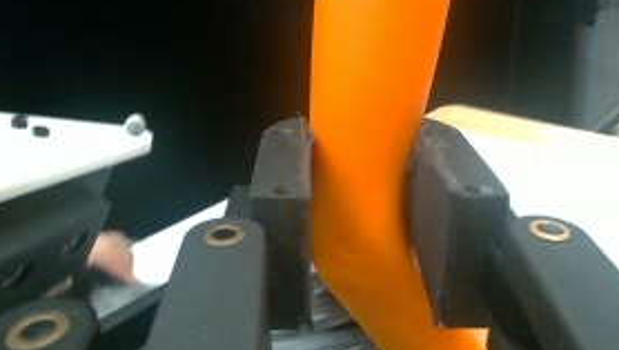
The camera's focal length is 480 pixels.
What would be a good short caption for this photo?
Black gripper grasping an orange object
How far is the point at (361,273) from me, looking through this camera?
10.1 cm.
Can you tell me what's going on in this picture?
A black robotic gripper is holding a smooth, curved orange object between its two jaws, with white surfaces and a dark area behind it.
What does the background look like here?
It is mostly very dark, with pale white surfaces on the left and right.
